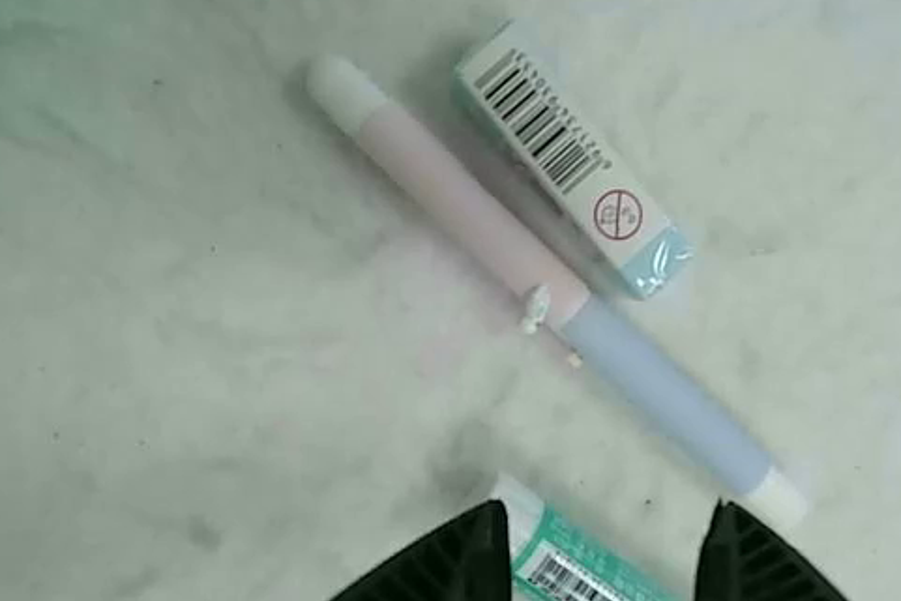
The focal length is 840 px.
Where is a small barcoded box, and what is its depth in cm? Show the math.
Pixel: (508, 88)
Endpoints: (478, 49), (662, 283)
Size in pixels = sqrt((662 - 478)**2 + (283 - 49)**2) = 298 px
Real size ~ 5.8 cm
Distance from the camera = focal length * real size / size in pixels = 840 * 5.8 / 298 = 16.3 cm
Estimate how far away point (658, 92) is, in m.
0.182
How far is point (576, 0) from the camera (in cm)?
17.7
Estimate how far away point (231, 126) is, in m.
0.173
